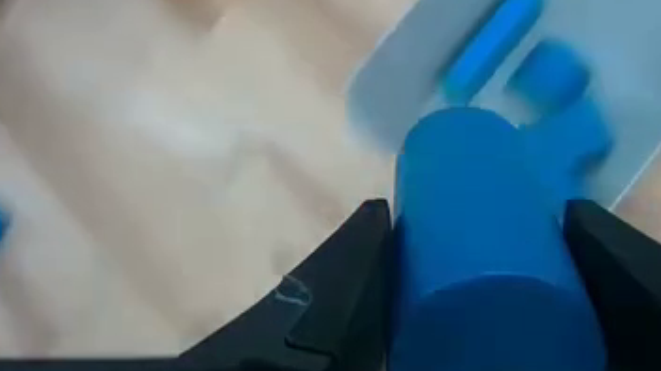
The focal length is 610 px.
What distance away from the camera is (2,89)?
0.498 metres

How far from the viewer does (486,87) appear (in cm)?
34.8

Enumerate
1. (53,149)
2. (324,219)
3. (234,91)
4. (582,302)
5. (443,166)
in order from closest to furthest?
(582,302), (443,166), (324,219), (234,91), (53,149)

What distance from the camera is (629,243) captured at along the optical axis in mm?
82

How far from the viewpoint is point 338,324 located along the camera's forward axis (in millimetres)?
65

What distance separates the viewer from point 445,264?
0.081 meters

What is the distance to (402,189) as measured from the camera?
110 mm

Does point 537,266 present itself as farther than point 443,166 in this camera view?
No

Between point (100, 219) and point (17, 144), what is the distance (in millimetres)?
99

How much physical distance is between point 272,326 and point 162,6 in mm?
435

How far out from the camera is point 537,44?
0.332 metres

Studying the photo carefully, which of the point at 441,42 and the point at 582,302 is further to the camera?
the point at 441,42

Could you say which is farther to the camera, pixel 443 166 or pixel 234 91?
pixel 234 91

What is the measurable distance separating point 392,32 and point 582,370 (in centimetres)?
23.4

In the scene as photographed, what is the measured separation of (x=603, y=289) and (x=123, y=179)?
0.396 meters

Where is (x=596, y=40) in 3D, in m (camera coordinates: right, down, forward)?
(0.154, -0.084, 0.331)

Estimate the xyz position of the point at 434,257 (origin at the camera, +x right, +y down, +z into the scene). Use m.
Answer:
(0.015, 0.010, 0.085)

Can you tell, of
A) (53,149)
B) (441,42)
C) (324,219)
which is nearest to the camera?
(441,42)

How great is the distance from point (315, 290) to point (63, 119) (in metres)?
0.441

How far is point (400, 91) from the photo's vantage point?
1.080ft

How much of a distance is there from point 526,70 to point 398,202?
0.828 feet

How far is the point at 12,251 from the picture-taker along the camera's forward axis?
457 millimetres

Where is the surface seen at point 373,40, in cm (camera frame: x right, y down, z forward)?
(2.9, -9.3, 38.9)
